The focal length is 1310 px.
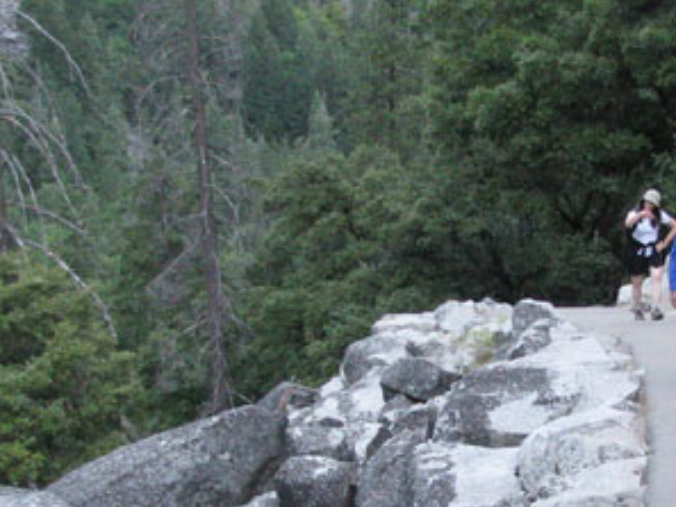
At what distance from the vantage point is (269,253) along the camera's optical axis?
33993 millimetres

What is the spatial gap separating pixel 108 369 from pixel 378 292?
950 cm

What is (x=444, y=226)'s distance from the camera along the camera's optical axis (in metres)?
28.1

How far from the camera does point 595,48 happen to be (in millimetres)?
23843

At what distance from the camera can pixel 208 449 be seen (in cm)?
1281

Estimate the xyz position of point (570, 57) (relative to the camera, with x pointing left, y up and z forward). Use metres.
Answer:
(-4.20, 3.57, 23.46)

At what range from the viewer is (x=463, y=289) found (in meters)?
29.1

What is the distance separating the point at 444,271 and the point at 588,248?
134 inches

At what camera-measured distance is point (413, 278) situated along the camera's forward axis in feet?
95.1

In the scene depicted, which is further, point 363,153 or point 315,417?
point 363,153

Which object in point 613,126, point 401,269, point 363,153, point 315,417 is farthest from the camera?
point 363,153

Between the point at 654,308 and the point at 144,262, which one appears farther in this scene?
the point at 144,262

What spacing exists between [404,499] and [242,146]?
5642cm

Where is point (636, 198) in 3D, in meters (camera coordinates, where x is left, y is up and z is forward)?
(-5.68, 1.06, 24.51)

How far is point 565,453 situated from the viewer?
859cm

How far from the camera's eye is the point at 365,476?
36.5ft

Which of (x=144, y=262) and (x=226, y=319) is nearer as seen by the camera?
(x=226, y=319)

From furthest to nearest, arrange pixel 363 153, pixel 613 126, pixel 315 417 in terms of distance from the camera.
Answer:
pixel 363 153
pixel 613 126
pixel 315 417

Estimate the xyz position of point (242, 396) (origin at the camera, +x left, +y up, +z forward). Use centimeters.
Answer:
(209, -323, 3013)

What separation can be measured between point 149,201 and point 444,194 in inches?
443

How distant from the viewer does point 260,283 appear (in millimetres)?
34628

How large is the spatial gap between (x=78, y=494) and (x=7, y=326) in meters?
7.70

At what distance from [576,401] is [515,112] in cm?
1498
